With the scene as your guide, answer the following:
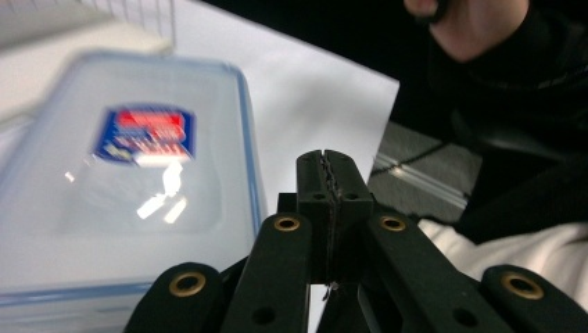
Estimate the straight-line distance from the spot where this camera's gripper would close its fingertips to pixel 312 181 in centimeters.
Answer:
2.5

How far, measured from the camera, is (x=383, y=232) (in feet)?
0.230

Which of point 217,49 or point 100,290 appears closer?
point 100,290

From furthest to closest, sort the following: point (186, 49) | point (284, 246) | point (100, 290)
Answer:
point (186, 49) > point (100, 290) > point (284, 246)

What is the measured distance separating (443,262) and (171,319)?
0.052m

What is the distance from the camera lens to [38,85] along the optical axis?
264mm

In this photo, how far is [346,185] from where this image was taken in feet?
0.279

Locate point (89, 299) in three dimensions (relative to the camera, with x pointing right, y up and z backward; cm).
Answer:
(-11.5, -7.4, -16.8)

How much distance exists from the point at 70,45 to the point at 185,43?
0.424 ft

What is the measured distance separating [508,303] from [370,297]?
2.9cm

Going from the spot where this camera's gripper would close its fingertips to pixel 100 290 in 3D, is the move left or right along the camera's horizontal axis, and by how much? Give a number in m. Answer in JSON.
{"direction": "left", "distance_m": 0.121}

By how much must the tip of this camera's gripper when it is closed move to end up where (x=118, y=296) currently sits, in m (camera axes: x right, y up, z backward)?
(-0.111, -0.067, -0.059)

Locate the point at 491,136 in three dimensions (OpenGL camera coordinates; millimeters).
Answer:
(191, 29, -290)

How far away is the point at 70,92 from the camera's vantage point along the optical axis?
18.8 cm

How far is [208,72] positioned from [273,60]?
0.207 metres

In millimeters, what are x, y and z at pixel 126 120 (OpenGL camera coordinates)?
(-102, 28, -182)

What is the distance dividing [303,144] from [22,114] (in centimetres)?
23.9

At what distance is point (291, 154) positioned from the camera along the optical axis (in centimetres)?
29.1

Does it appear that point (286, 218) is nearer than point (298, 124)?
Yes

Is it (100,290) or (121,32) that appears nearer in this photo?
(100,290)

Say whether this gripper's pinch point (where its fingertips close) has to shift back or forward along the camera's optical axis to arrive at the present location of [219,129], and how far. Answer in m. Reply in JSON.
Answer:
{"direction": "forward", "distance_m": 0.085}

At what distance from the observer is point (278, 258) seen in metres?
0.062

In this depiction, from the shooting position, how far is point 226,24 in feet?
1.547

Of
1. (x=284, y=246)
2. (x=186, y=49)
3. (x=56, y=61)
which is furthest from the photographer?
(x=186, y=49)

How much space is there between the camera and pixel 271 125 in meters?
0.315

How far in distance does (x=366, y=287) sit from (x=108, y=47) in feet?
1.221

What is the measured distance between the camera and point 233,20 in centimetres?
49.0
